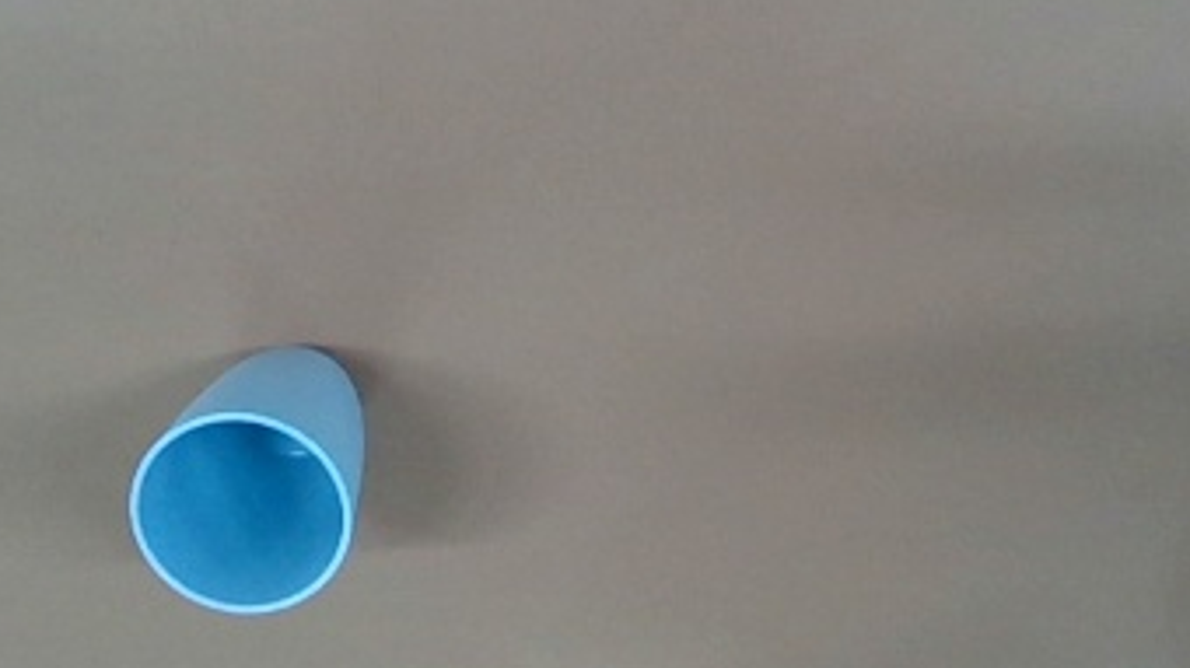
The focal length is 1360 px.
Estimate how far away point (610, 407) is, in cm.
58.1
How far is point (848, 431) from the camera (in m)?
0.585
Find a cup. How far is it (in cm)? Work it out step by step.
Position in the image: (246, 491)
Edges: (170, 581), (356, 396)
Size in the image = √((356 - 170)² + (581 - 396)²) = 262 px
Actual size ≈ 10.0 cm
Depth = focal length · actual size / size in the image = 1360 · 10.0 / 262 = 51.9 cm
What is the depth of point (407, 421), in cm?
58.2
